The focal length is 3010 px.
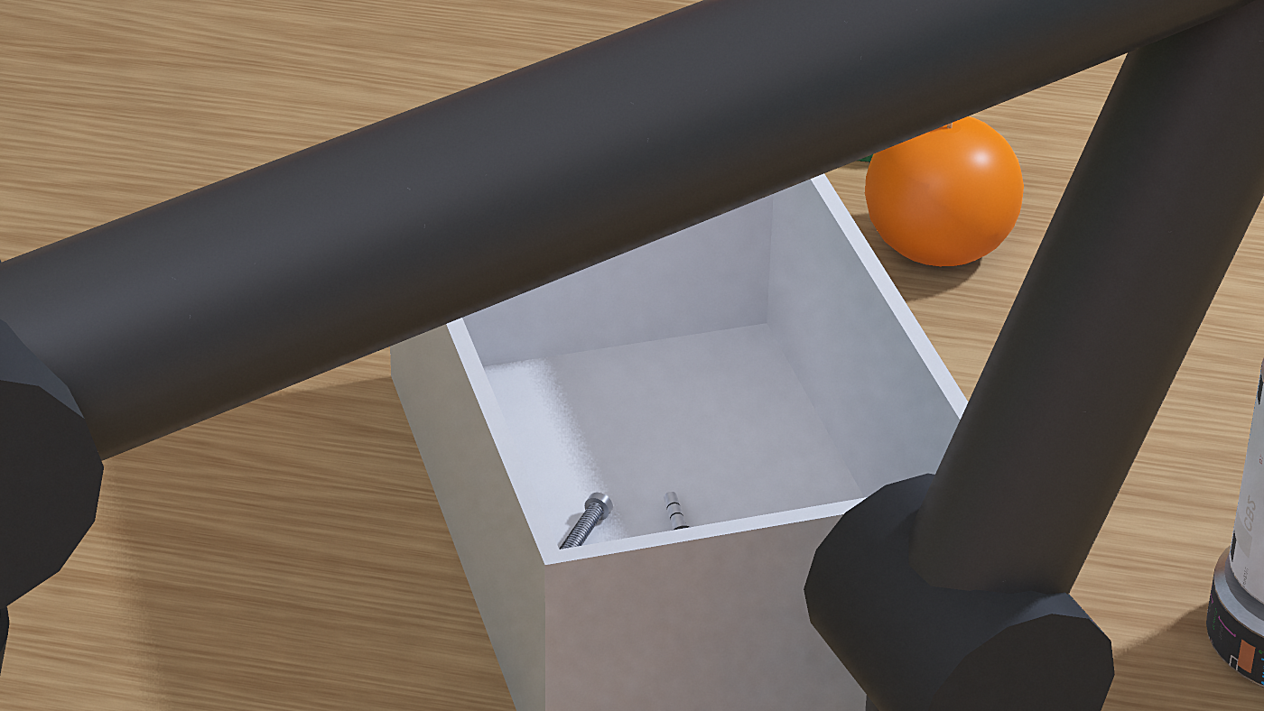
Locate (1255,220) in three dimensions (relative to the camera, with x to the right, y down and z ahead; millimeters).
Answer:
(334, -72, 1609)

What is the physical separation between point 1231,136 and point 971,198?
526 millimetres

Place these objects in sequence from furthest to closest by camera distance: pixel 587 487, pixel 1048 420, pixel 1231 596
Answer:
pixel 587 487, pixel 1231 596, pixel 1048 420

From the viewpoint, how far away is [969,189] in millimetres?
1520

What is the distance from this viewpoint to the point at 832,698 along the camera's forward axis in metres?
1.267

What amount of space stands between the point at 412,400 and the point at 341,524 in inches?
3.05

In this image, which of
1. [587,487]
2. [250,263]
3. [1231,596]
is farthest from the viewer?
[587,487]

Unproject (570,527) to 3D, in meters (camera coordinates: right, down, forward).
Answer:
(-0.028, 0.079, 1.384)

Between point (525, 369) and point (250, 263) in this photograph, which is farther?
point (525, 369)

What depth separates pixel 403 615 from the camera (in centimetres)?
133.6

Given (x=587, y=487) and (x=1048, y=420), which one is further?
(x=587, y=487)

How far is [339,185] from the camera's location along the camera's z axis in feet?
2.821

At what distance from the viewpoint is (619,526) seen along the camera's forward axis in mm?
1385

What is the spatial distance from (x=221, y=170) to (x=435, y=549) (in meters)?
0.349

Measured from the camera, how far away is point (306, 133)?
1.666 m

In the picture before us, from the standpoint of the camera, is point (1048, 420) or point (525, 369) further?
point (525, 369)

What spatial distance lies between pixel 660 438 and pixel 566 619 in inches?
9.98

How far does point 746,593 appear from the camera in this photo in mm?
1218

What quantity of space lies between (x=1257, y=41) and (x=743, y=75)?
19.3 centimetres

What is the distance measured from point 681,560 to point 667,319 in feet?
1.045

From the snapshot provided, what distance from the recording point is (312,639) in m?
1.322

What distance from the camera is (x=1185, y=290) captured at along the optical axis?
40.31 inches

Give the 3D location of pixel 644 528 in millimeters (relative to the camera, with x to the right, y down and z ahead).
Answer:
(6, 80, 1384)
